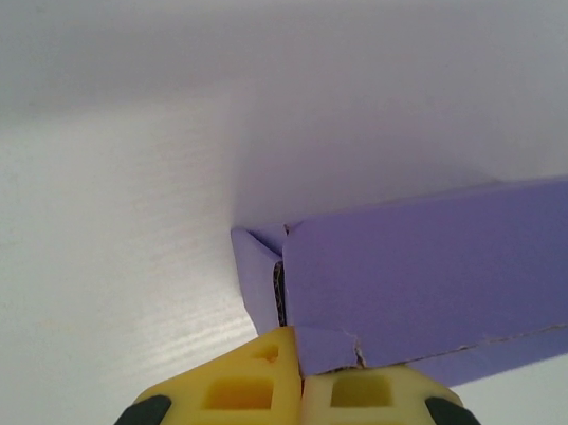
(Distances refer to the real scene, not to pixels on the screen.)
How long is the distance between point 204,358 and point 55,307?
0.07 meters

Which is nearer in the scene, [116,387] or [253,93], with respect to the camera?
[253,93]

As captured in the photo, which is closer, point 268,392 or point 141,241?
point 268,392

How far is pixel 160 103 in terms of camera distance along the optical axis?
17.5cm

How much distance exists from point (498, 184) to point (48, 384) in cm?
24.6

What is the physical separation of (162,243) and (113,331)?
0.05 meters

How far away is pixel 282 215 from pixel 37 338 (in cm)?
12.3

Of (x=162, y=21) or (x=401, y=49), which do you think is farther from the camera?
(x=401, y=49)

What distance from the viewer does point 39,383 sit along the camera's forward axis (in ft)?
0.63

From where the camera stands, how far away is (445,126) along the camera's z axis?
20.7 centimetres

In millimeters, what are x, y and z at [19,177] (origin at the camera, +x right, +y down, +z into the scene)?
(-108, -14, 170)

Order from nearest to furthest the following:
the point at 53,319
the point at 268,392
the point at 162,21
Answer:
the point at 268,392, the point at 162,21, the point at 53,319

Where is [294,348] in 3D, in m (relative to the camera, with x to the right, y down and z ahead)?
(0.002, 0.026, 0.081)

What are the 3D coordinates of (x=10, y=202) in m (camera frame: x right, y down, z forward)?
(-0.112, -0.004, 0.172)

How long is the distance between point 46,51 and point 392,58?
0.486 feet

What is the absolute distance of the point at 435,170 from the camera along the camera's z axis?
0.21 metres

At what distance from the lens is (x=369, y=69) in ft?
0.63

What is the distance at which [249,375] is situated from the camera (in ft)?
0.24

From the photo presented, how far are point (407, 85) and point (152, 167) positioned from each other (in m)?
0.12

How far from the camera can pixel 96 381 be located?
0.654 ft

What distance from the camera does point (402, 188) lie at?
0.21 meters

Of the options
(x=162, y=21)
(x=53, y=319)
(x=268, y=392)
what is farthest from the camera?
(x=53, y=319)

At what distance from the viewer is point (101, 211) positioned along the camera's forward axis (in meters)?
0.18
